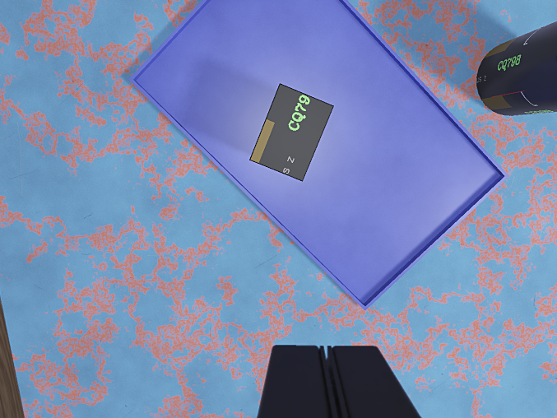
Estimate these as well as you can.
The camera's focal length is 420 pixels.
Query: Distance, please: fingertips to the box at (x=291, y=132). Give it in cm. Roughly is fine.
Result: 24 cm
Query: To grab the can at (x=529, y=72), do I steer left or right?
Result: right
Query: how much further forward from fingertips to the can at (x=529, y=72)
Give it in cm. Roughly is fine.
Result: 23 cm
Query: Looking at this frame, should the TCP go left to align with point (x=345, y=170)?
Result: no
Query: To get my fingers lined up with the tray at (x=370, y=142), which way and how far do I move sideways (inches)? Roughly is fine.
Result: 3 in to the right
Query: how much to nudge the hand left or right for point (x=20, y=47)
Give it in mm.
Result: 241 mm to the left
